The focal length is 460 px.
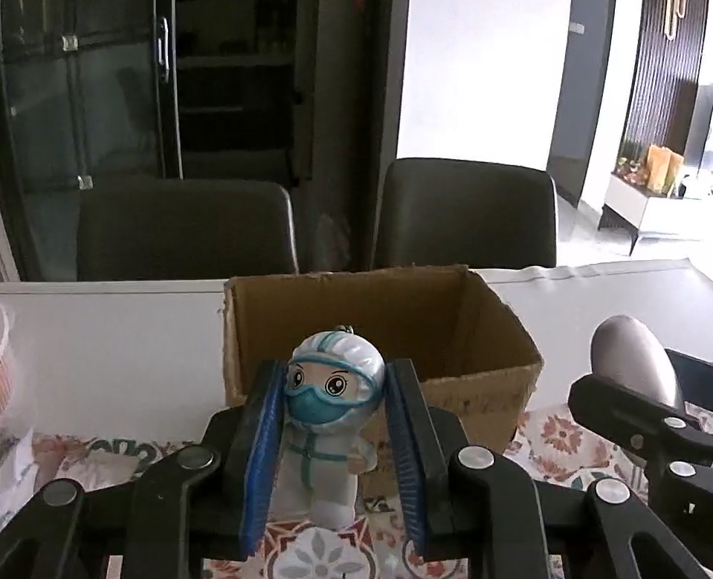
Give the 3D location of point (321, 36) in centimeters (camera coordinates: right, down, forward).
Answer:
(-11.4, -87.4, 141.2)

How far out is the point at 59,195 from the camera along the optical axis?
1431mm

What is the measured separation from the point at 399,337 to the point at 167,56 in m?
1.270

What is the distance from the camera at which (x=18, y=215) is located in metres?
1.410

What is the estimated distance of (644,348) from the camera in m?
0.142

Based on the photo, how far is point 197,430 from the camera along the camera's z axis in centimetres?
43.4

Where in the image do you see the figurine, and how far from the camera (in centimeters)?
(332, 407), 10.8 centimeters

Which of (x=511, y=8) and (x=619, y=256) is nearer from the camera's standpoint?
(x=511, y=8)

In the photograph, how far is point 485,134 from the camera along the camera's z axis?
1.487 m

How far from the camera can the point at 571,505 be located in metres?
0.068

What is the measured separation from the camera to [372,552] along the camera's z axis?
343mm

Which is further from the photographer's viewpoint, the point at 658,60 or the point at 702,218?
the point at 702,218

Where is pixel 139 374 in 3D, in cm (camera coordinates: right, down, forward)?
(-25.2, 10.4, 48.7)

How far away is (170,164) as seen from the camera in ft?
4.721

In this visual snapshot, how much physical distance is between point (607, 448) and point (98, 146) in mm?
1651

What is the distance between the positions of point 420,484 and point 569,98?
390.5 cm

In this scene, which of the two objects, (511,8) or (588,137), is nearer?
(511,8)

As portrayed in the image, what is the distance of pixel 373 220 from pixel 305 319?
121.8 centimetres
